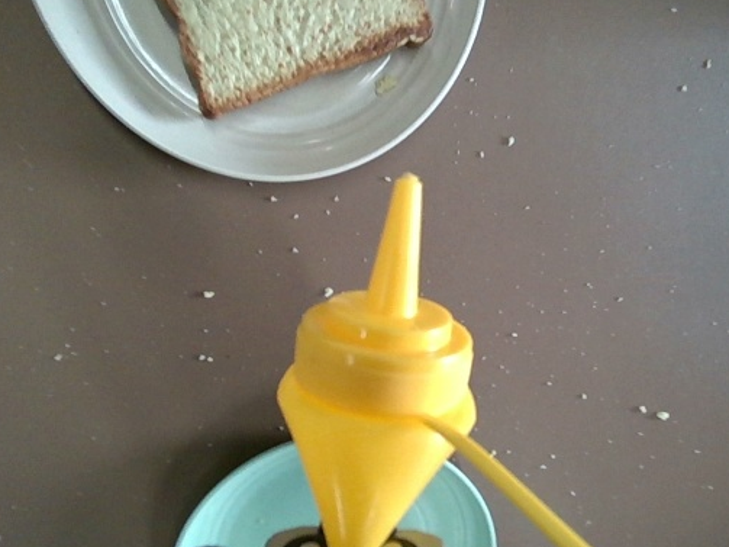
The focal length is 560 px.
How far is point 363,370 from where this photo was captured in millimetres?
120

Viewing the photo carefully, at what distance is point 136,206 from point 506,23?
0.696ft

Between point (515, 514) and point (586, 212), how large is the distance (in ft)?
0.680

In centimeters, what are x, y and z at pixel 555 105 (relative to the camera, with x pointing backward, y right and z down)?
(-30.7, 10.6, -9.3)

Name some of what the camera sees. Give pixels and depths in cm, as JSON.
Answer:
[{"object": "bottle", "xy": [371, 391], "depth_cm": 12.0}, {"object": "beige plate", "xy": [299, 144], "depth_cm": 28.2}]

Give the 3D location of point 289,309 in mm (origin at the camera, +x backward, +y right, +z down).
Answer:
(-316, -41, 21)

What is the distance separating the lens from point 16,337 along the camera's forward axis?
0.302 meters

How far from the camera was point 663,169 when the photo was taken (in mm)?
323

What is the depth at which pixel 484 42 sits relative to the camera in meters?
0.295

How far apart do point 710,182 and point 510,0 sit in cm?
16.4

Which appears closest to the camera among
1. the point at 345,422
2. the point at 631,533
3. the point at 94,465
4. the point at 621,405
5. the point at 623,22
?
the point at 345,422

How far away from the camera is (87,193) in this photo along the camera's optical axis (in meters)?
0.289

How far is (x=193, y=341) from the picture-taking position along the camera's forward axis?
0.313 m

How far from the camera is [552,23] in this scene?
29.6 cm

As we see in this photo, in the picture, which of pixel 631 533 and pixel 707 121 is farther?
pixel 631 533

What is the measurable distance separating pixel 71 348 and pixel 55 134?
11.0 cm

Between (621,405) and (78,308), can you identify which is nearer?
(78,308)

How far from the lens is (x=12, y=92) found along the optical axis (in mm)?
275
